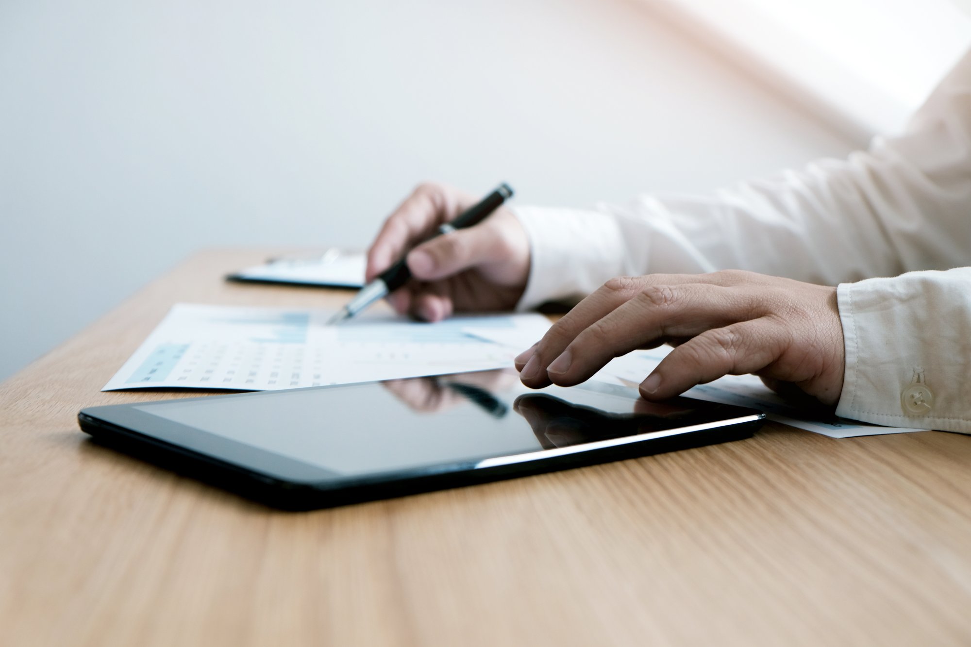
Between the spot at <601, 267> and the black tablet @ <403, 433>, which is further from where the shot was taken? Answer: spot at <601, 267>
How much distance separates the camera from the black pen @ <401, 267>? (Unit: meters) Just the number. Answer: 0.568
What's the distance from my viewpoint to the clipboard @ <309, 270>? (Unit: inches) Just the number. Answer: 28.5
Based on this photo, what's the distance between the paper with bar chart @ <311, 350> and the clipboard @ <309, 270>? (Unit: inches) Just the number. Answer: 11.0
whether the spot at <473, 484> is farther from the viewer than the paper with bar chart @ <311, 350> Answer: No
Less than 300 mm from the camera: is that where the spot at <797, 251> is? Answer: No
